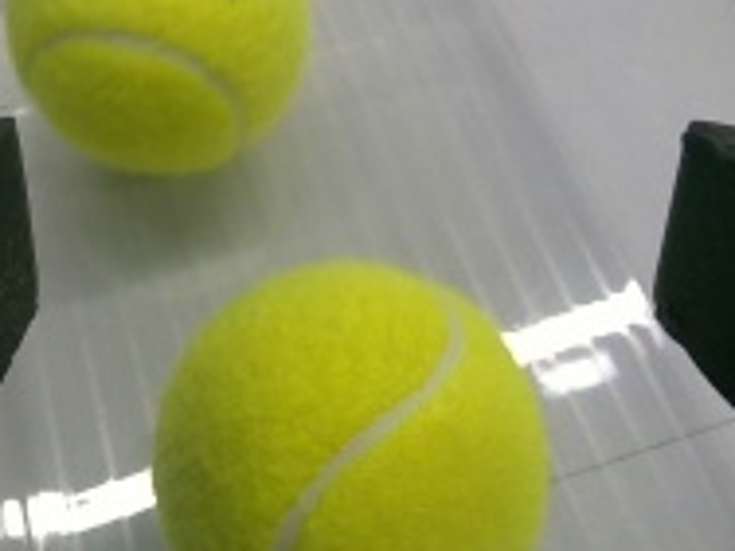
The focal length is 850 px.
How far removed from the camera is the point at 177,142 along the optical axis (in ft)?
0.568

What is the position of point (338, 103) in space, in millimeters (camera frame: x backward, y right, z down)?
(-218, -8, -45)

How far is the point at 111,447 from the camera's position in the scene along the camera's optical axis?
0.547 feet

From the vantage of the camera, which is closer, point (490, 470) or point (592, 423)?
point (490, 470)

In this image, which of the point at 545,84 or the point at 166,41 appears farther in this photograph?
the point at 545,84

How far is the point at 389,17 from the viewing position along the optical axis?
23.6 centimetres

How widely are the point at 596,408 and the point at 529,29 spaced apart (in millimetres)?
111

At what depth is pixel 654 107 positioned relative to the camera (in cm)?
23.5

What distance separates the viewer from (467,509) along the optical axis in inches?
4.98

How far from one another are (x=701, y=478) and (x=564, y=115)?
96 mm

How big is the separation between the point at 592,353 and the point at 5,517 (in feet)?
0.422

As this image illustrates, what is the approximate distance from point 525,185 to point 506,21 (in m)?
0.056

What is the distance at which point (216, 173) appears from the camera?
0.659ft

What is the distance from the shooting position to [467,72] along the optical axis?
9.04 inches

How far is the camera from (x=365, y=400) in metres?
0.122

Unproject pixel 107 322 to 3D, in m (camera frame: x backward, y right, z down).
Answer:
(-0.178, -0.056, 0.010)

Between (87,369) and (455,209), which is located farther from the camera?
(455,209)

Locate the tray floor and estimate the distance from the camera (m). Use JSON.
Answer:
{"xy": [561, 130], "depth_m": 0.225}
